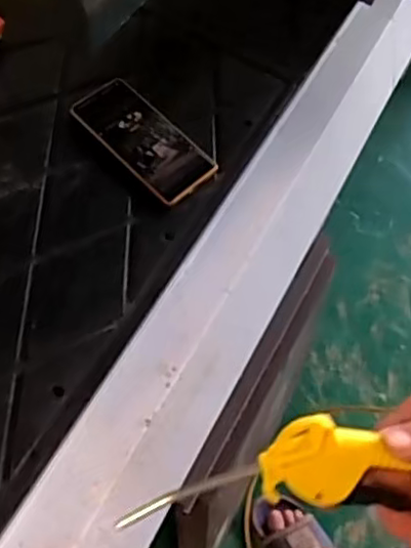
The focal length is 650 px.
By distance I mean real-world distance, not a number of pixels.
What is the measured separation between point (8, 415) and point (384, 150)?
1497 mm

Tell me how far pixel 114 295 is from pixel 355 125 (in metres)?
0.509

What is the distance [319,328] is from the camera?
156.9cm

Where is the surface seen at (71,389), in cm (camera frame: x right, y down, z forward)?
(-11.6, 9.5, 58.1)

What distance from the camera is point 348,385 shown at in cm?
147.8

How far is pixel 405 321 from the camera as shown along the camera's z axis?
1616 millimetres

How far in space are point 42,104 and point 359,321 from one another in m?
1.092

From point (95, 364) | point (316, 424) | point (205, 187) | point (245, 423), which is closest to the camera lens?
point (316, 424)

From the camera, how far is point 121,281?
2.062 ft

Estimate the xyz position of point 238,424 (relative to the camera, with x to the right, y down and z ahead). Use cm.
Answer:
(3.9, 18.6, 89.7)

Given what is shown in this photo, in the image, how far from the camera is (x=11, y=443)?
560 mm

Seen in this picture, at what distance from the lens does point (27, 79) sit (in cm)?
74.0

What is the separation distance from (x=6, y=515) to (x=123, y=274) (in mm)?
219

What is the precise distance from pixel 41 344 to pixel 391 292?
122.8cm

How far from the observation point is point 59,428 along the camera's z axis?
56.8 centimetres

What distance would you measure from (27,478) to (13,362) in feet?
0.310

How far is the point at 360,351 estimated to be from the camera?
61.02 inches

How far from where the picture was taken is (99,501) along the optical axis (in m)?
0.585

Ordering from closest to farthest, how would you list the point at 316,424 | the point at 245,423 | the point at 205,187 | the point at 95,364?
the point at 316,424 < the point at 95,364 < the point at 205,187 < the point at 245,423

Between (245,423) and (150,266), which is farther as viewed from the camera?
(245,423)

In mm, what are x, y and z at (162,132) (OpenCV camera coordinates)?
(-47, -154, 696)

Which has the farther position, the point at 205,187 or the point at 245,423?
the point at 245,423
